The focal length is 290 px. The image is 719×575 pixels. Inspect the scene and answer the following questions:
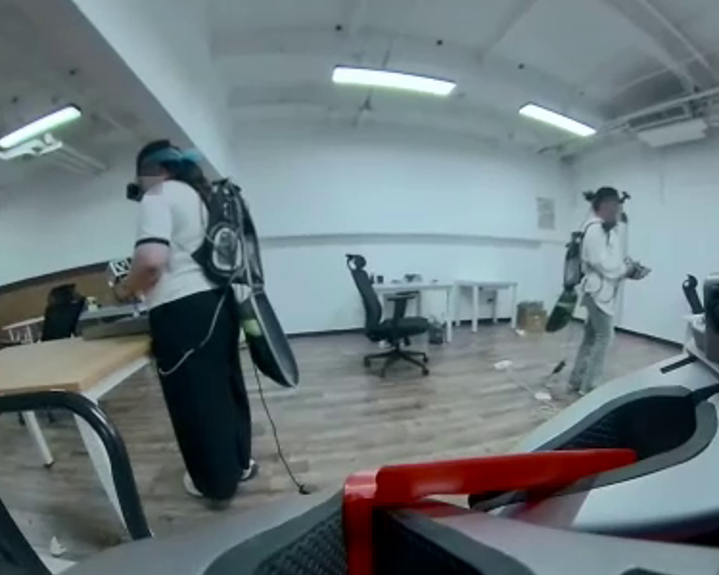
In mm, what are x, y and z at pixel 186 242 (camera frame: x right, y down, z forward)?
(-604, -177, 954)

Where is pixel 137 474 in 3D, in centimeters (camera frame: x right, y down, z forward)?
(-123.7, 97.1, 114.2)

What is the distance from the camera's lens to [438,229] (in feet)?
14.866

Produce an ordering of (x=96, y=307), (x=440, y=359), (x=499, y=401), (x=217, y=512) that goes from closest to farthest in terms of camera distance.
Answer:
(x=217, y=512) < (x=499, y=401) < (x=440, y=359) < (x=96, y=307)

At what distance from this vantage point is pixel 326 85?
357.3 centimetres

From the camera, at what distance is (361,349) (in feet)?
11.528

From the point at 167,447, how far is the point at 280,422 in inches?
29.89

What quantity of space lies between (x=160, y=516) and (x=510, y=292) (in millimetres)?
5481

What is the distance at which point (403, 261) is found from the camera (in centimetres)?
452.1

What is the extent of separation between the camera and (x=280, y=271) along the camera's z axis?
4236 millimetres

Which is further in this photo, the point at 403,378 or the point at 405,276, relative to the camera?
the point at 405,276

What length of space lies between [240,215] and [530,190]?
5.198 m

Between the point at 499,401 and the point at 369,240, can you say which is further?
the point at 369,240

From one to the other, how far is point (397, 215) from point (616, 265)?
309.4cm

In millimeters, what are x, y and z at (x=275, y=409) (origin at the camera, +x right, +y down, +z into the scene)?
(-630, 889, 1972)

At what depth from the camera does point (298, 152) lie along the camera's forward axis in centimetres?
409.6

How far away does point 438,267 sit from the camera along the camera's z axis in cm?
462.2

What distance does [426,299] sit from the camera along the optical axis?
4497mm

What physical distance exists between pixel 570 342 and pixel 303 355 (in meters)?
3.635

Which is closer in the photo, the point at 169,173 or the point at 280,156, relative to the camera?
the point at 169,173

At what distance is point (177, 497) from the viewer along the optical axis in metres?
1.013

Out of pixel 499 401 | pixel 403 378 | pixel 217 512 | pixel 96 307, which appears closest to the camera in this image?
pixel 217 512

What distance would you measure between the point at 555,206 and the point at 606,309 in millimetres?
3918
